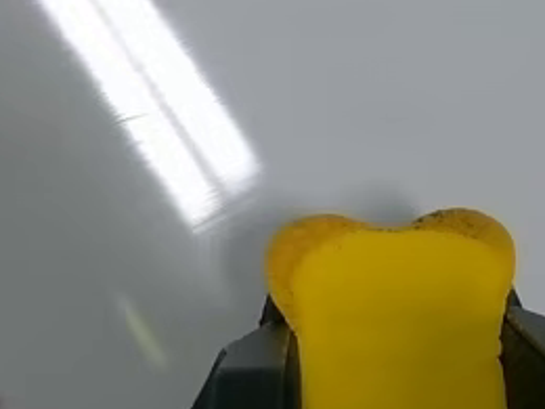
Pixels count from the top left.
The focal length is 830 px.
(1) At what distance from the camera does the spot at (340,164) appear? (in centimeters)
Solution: About 12.1 cm.
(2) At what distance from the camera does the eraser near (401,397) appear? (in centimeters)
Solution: About 8.6 cm.
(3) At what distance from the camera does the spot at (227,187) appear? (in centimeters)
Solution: About 12.1 cm.
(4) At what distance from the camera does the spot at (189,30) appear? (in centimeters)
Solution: About 12.5 cm.
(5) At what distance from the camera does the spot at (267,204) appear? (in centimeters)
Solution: About 12.0 cm.
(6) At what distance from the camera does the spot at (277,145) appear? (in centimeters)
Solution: About 12.2 cm.
